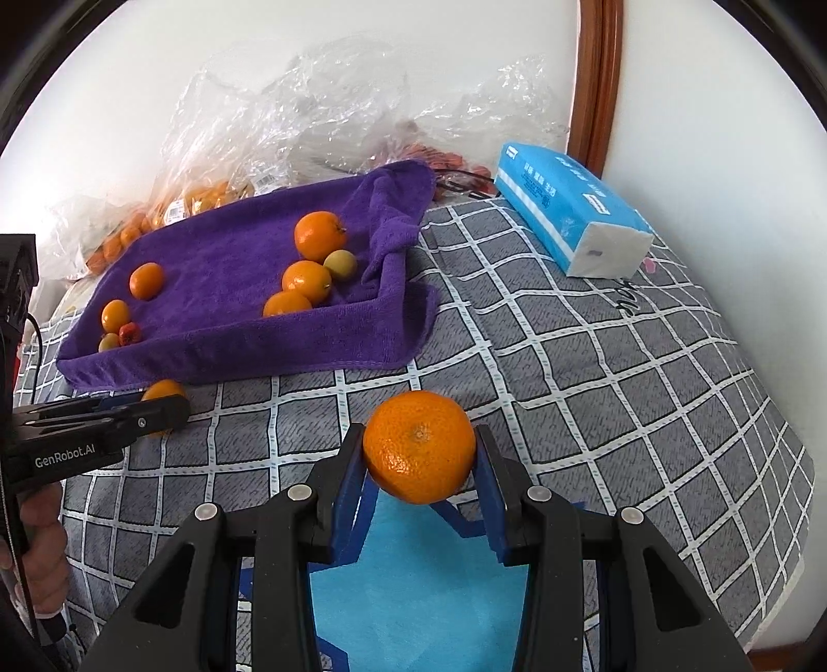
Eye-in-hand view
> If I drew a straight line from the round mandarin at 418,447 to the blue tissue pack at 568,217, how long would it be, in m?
0.200 m
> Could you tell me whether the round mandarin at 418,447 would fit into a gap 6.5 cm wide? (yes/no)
yes
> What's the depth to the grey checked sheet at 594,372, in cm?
17.1 cm
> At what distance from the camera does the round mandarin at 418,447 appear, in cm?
9.6 cm
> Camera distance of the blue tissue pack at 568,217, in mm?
202 mm
